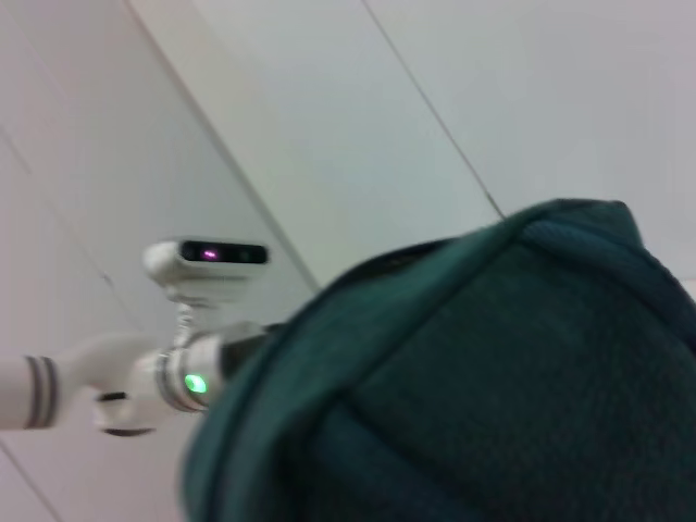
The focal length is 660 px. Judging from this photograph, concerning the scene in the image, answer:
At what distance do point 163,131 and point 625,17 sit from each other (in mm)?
1082

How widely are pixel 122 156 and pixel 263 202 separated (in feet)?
1.02

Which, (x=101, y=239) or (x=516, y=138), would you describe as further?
(x=101, y=239)

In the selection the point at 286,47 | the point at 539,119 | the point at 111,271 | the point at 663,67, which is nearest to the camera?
the point at 663,67

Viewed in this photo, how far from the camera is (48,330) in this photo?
134.1 centimetres

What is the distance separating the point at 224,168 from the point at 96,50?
0.34 metres

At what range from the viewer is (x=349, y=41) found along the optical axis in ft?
2.48

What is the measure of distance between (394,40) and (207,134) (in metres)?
0.79

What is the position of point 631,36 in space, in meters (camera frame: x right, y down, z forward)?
(0.201, -0.166, 0.486)

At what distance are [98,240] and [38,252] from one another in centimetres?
11.6

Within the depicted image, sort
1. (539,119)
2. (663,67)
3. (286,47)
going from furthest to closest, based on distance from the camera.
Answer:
1. (286,47)
2. (539,119)
3. (663,67)

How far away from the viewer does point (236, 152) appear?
1.28m

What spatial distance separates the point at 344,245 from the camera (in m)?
1.11

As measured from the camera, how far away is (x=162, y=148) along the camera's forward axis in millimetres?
1378

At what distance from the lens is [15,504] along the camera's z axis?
4.337ft

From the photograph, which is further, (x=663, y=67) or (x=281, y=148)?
(x=281, y=148)

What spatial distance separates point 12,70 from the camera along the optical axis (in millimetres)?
1334

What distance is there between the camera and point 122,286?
136.7 cm

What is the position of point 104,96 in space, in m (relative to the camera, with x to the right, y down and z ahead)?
(-0.513, -0.343, 1.360)

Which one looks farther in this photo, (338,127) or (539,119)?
(338,127)

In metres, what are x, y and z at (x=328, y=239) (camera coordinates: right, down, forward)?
(-0.046, -0.042, 1.151)

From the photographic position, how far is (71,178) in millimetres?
1348

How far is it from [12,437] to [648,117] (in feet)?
4.27
